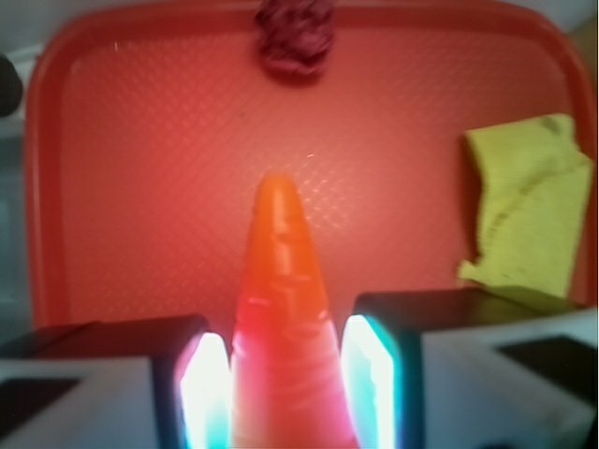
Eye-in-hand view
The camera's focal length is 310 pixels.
1. In this picture, how far from the camera is the red tray at <112, 187> in centimetres? Roughly is fine.
roughly 20 centimeters
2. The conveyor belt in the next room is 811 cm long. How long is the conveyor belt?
811 cm
3. Let me know the depth of the spot at pixel <433, 117>. (Unit: centimetres) Roughly is fine.
roughly 20 centimeters
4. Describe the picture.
A gripper's two fingers are on either side of an orange, carrot-shaped object over a red tray, with a crumpled dark red item at the top and a yellow cloth-like piece on the right.
5. So how far is the spot at pixel <460, 101> from the red tray at <112, 187> in centimetres? Roughly is fine.
roughly 24 centimeters
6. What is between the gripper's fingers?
An orange, carrot-like object
